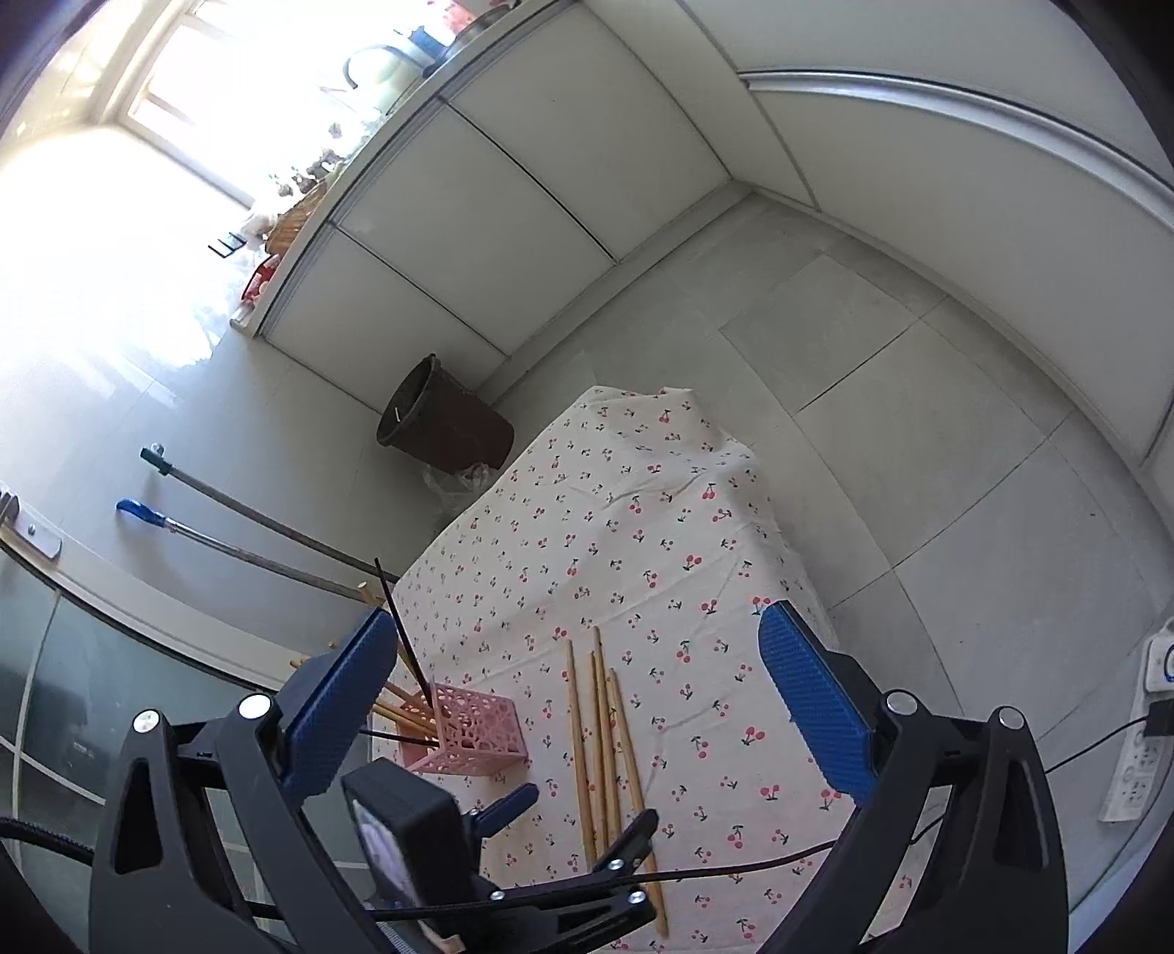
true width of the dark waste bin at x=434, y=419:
21.6 cm.
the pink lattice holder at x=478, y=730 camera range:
36.6 cm.
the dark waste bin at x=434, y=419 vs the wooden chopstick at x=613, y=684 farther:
The dark waste bin.
